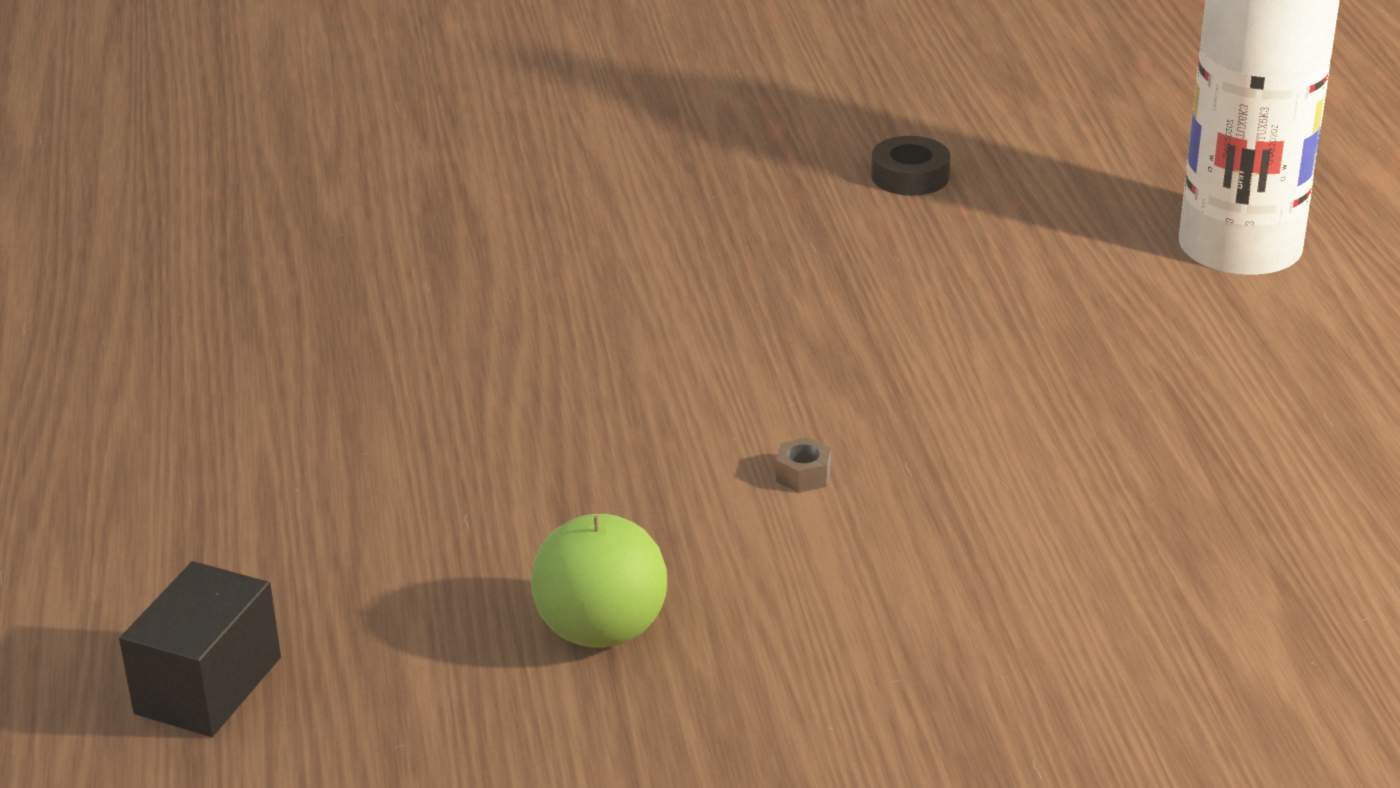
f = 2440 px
Depth to the nut at [803, 464], please. [m] Answer in JSON.
Answer: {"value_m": 1.51}
I'm trying to figure out if pixel [285, 30] or pixel [539, 592] is closer to the camera. Which? Answer in JSON.
Answer: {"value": "pixel [539, 592]"}
How far does the camera sit from the box at [200, 648] (m)? Answer in JSON.
Answer: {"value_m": 1.31}
Range to pixel [931, 180] (m)? Answer in JSON.
Answer: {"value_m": 1.82}
Estimate how far from the lens pixel [1295, 145] is. [m] Answer in JSON.
Answer: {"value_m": 1.67}
Depth reading at pixel [1186, 181] (m)? Answer in JSON.
Answer: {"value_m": 1.73}
